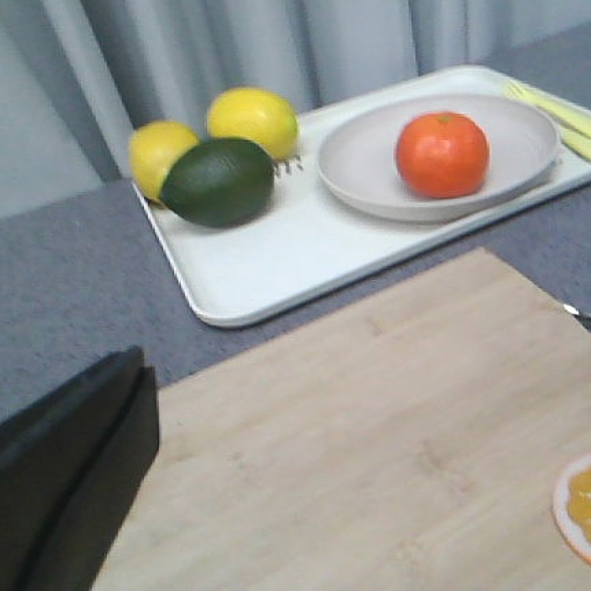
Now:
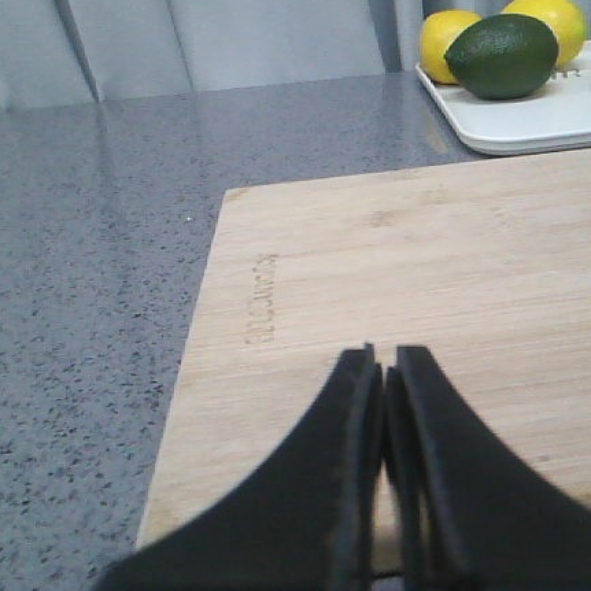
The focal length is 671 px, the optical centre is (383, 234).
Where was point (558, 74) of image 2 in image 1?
[282, 168]
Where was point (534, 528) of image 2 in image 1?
on the gripper
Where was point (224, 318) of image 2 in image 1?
out of view
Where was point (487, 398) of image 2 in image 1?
out of view
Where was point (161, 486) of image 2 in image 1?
out of view
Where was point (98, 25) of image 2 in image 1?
out of view
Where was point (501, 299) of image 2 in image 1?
out of view
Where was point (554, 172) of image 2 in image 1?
[289, 371]
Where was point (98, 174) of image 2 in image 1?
out of view
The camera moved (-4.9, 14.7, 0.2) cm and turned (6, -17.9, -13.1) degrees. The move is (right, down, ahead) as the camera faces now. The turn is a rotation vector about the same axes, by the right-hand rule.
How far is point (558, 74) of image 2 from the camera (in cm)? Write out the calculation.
In image 1: (282, 168)
Lens distortion: small
Corrected for the turn = (282, 168) rotated by (-6, 17.9, 13.1) degrees = (501, 241)
Parallax in y = 241 - 74 = 167 px
Pixels from centre = 241 - 234 = 7 px
Depth = (focal length * move down - pixels from centre * move ahead) / parallax = (671 * 14.7 - 7 * 0.2) / 167 = (9863.7 - 1.4) / 167 = 9862.3 / 167 = 59.1 cm
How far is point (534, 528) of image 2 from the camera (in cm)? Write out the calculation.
In image 1: it moves with the camera, so can't triangulate
Depth by eye ≈ 6.6 cm
